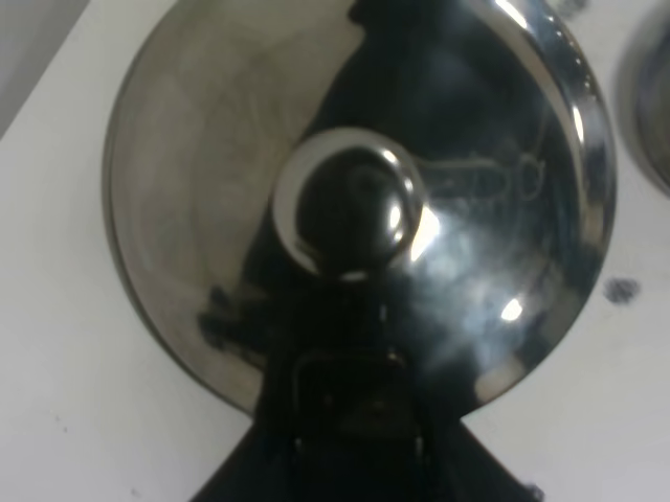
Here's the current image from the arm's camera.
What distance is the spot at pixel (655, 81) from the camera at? around 23.6 cm
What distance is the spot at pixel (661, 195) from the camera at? around 23.8 cm
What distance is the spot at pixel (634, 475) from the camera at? around 23.3 cm
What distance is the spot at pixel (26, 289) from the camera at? around 31.3 cm
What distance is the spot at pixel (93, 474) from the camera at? around 29.5 cm
